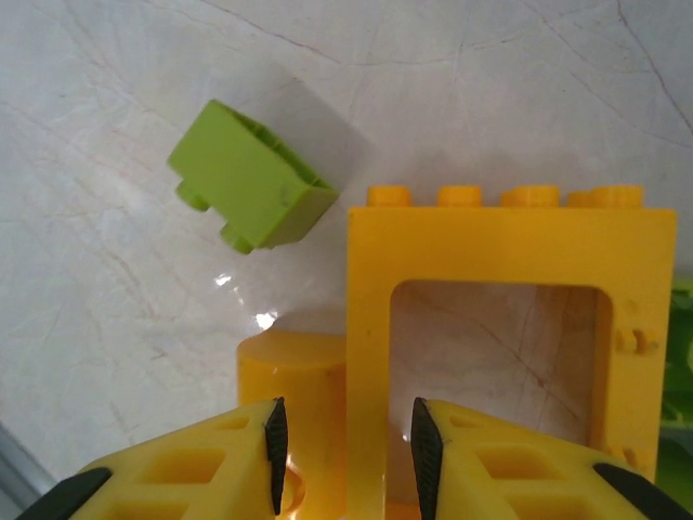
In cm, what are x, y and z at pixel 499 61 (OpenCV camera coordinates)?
(4.2, -5.3, 11.2)

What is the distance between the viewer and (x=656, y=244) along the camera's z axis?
0.08 metres

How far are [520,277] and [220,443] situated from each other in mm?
65

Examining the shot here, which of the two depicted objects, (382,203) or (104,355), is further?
(104,355)

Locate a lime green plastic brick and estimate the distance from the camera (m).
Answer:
[251, 179], 0.096 m

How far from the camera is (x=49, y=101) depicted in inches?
5.56

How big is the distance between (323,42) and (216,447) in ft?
0.35

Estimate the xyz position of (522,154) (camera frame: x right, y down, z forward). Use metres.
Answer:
(0.048, -0.029, 0.113)

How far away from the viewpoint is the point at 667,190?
0.350 ft

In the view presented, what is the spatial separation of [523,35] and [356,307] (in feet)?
0.27

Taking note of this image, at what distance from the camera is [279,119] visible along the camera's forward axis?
0.13 m

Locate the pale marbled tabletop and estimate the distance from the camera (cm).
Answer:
(108,325), 14.5 cm

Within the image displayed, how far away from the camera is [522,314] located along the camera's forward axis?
0.12 metres

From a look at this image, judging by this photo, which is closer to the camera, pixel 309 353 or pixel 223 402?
pixel 309 353

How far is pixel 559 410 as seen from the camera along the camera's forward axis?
11.8 cm

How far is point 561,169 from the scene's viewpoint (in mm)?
111

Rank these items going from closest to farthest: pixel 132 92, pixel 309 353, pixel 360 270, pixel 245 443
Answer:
pixel 245 443 < pixel 360 270 < pixel 309 353 < pixel 132 92

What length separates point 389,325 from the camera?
0.305 feet

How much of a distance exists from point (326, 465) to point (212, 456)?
0.144 ft
